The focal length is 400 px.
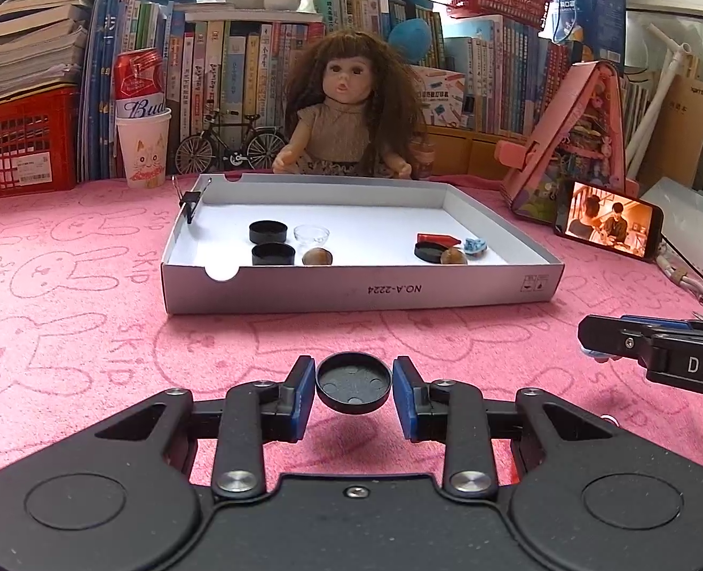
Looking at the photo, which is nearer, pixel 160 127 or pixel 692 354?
pixel 692 354

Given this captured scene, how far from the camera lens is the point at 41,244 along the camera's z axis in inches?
11.70

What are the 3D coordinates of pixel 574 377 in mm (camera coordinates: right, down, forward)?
(146, 61, 228)

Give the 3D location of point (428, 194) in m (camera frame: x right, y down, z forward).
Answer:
(0.097, -0.114, 0.486)

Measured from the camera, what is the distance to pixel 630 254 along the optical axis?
17.72 inches

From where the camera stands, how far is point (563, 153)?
476 millimetres

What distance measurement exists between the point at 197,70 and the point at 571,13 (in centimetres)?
76.3

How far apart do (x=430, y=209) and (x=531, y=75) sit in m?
0.44

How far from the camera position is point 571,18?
0.62 m

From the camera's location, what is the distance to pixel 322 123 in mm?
498

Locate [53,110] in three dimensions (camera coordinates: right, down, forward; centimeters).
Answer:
(-41.1, -23.4, 39.1)

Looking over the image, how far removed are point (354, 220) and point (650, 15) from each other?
3.093 feet

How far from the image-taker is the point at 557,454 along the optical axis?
64 mm

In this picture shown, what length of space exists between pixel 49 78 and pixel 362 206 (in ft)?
1.52

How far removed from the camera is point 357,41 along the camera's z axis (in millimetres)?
429

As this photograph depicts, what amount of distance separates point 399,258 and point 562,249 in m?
0.23

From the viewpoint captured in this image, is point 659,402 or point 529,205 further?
point 529,205

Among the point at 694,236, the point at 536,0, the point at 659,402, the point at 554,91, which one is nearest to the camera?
the point at 659,402

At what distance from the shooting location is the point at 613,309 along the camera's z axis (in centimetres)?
31.3

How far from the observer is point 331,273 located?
0.25 meters

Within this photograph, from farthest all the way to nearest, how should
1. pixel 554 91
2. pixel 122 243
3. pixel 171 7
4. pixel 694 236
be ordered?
1. pixel 554 91
2. pixel 694 236
3. pixel 171 7
4. pixel 122 243

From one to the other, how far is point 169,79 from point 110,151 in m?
0.14
